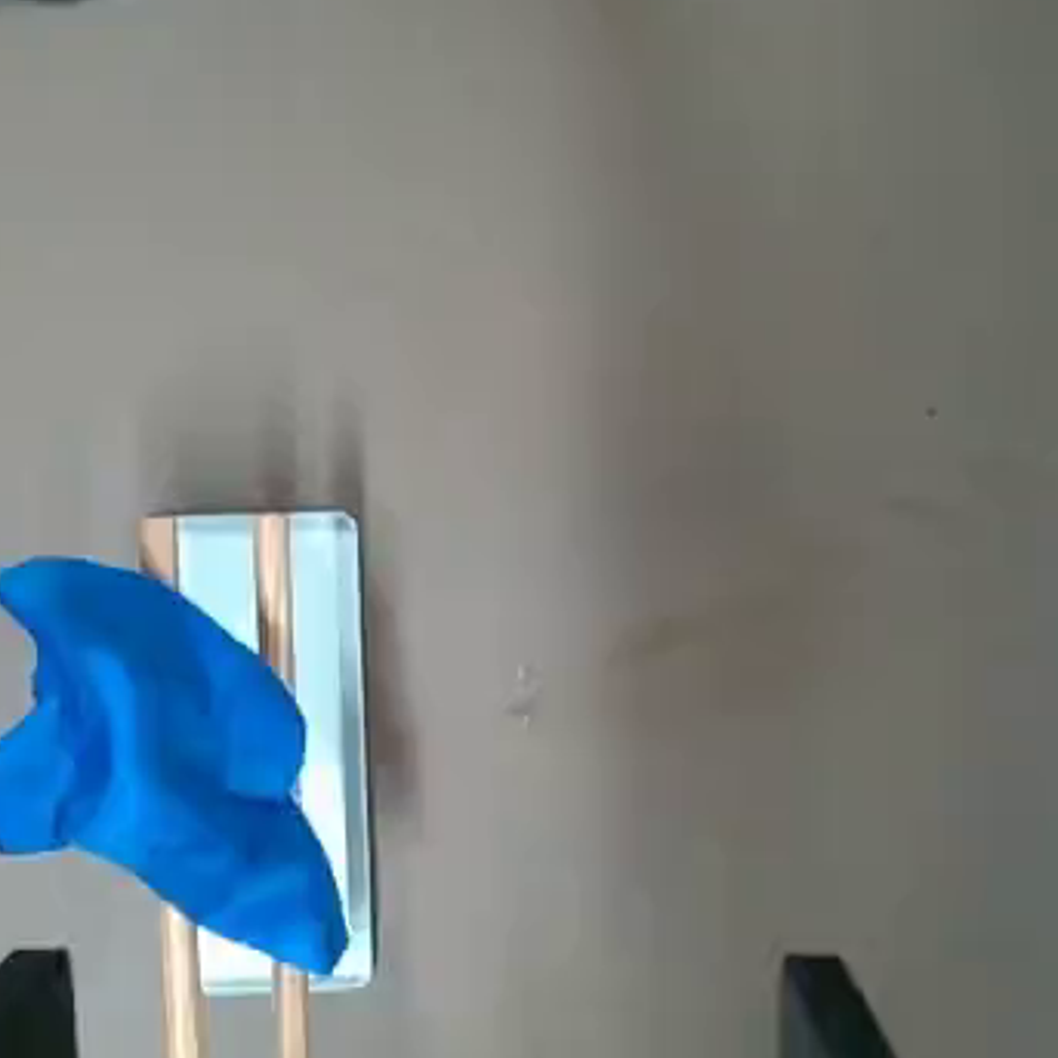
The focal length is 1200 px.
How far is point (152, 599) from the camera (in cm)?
44.4
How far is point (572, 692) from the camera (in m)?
0.61
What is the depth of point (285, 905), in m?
0.46
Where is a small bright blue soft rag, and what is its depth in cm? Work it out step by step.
Pixel: (155, 760)
Edges: (130, 869), (222, 630)
Size in pixels = sqrt((222 - 130)**2 + (869 - 630)**2) = 256 px
Physical size ~ 9.3 cm
Depth = focal length * physical size / size in pixels = 1200 * 9.3 / 256 = 43.6 cm
